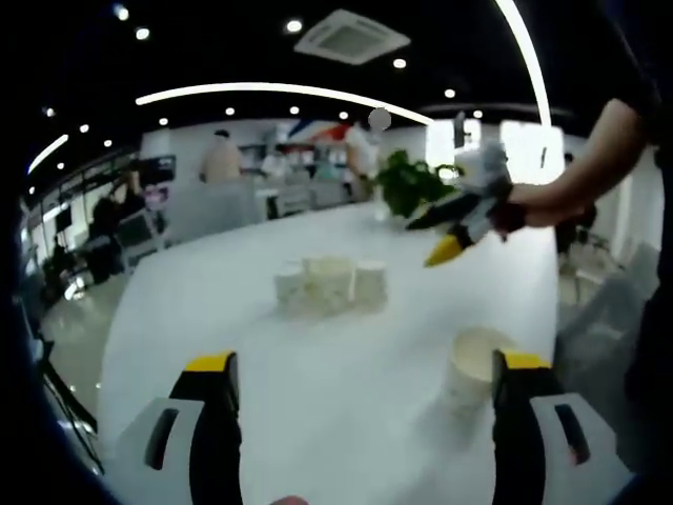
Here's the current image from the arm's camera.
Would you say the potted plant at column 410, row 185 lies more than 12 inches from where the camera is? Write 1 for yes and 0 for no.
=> 1
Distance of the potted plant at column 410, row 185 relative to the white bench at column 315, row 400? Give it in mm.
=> 705 millimeters.
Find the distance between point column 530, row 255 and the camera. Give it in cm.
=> 62.6 centimeters.
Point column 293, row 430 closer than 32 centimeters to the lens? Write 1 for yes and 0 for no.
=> 1
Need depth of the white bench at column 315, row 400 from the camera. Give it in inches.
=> 8.6 inches.
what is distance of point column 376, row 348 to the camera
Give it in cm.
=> 30.3 centimeters.
